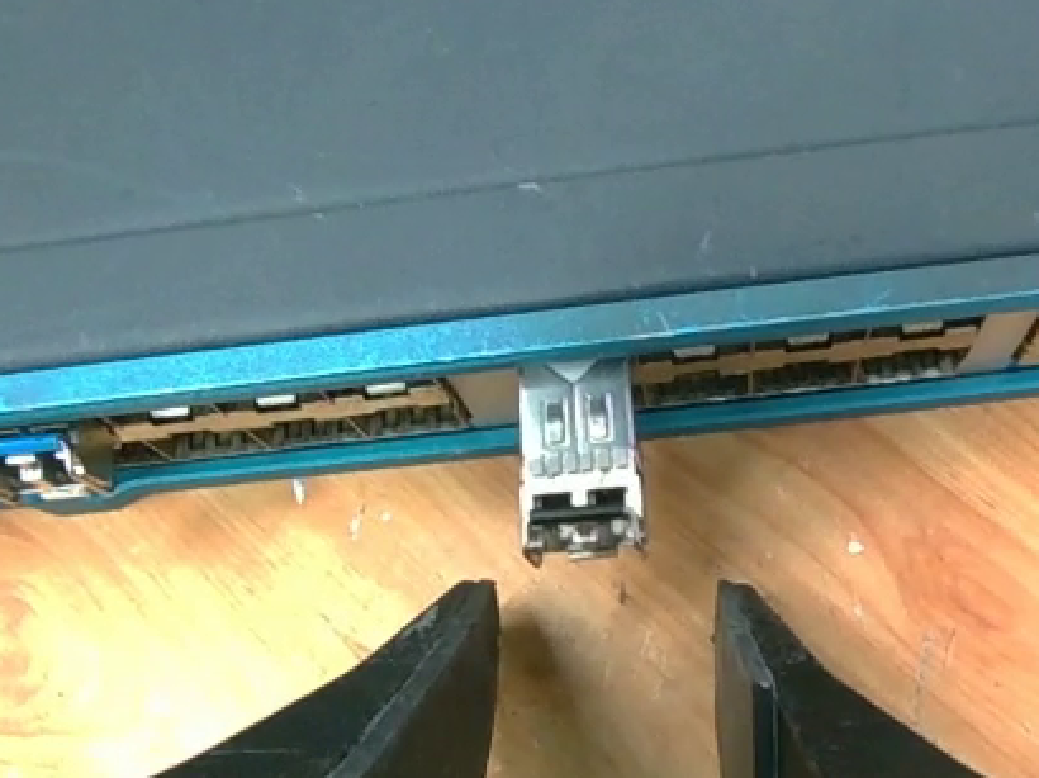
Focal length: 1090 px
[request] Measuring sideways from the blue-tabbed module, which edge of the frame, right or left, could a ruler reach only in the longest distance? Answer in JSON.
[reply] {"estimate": "right"}
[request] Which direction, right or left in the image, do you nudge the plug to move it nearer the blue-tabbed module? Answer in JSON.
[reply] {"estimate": "left"}
